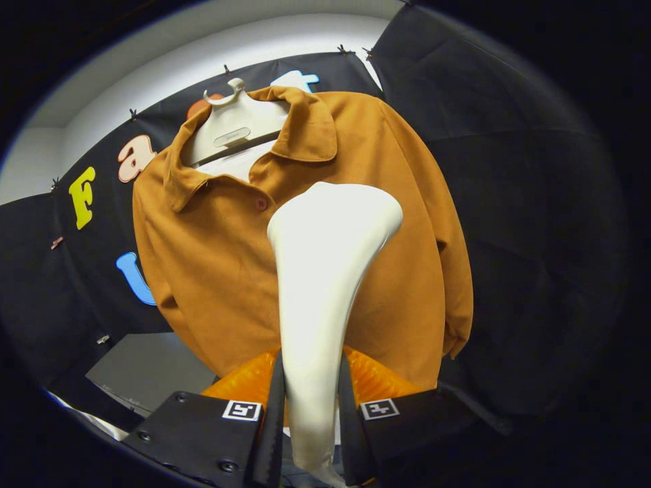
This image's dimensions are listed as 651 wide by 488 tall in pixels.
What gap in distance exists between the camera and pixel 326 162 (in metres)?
0.237

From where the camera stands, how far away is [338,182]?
0.242 meters

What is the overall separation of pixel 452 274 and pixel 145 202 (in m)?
0.463

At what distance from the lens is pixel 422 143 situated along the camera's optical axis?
25.3 centimetres

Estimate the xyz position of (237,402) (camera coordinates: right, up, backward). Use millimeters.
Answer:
(-33, -71, -60)

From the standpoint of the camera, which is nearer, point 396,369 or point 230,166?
point 230,166

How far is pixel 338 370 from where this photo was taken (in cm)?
10.6

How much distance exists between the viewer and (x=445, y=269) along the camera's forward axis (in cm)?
26.7

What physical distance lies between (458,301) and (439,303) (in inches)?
1.93

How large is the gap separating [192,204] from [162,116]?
926 mm

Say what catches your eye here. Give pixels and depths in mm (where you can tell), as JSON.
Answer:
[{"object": "garment steamer", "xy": [324, 285], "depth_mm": 120}, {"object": "black cloth wall", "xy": [510, 203]}, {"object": "brown collared shirt", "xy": [212, 264], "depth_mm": 260}, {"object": "white hanger", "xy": [232, 129]}]

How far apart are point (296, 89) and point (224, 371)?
0.475m

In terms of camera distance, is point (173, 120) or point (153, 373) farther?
point (173, 120)

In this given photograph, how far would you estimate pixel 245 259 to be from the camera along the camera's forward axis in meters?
0.261

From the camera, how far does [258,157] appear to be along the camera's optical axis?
23.8cm

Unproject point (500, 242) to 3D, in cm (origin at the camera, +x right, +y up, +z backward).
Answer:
(55.1, 1.4, -53.5)

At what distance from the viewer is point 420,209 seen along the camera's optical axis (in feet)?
0.818
